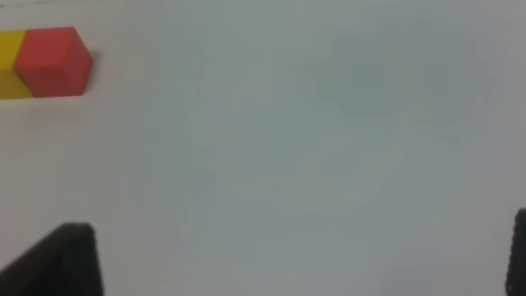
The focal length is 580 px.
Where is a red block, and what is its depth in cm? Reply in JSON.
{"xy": [54, 61], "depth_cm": 44.0}
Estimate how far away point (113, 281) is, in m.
0.371
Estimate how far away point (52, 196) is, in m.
0.414
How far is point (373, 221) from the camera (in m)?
0.378
